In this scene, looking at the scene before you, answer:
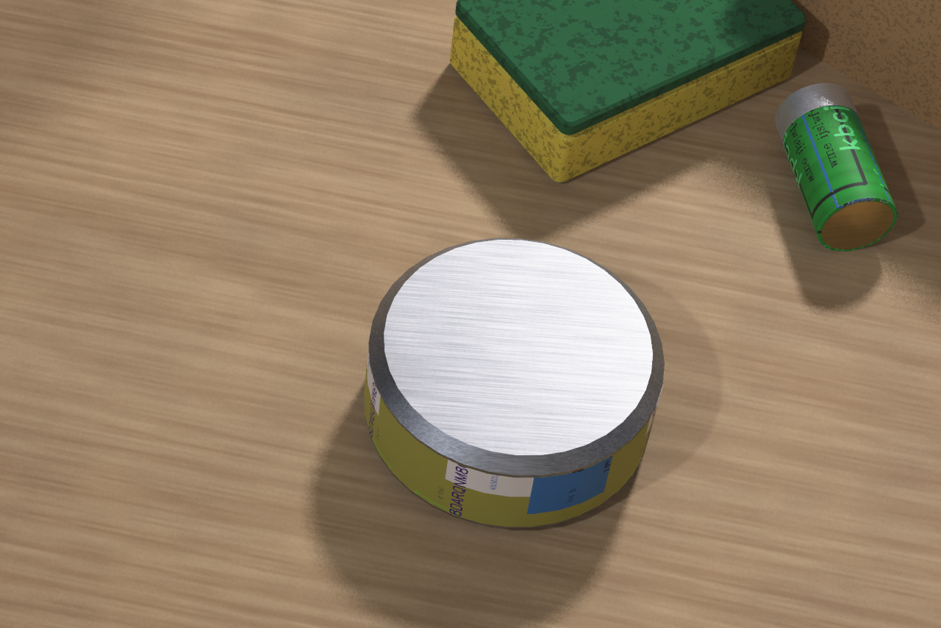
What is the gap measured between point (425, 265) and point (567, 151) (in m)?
0.081

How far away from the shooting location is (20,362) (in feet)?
2.185

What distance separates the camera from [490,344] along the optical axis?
64.1 cm

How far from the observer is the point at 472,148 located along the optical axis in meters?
0.734

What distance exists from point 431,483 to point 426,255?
0.317 ft

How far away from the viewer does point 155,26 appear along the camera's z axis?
755mm

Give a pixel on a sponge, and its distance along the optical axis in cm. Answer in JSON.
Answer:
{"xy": [617, 68], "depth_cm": 72.1}

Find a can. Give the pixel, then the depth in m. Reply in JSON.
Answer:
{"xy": [512, 382], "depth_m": 0.634}

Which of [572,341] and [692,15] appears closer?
[572,341]

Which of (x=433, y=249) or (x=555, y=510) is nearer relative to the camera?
(x=555, y=510)

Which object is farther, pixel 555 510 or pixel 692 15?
pixel 692 15

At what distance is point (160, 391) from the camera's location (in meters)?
0.664

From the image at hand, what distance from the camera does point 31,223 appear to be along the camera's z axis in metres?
0.699

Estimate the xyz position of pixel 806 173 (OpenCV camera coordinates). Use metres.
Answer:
(0.107, -0.045, 0.716)

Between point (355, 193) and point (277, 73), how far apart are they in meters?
0.058

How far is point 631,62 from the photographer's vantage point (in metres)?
0.723

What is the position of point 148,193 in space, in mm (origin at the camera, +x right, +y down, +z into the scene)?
(-101, -38, 710)

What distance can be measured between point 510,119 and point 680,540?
0.161 m

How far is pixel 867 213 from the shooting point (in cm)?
70.7
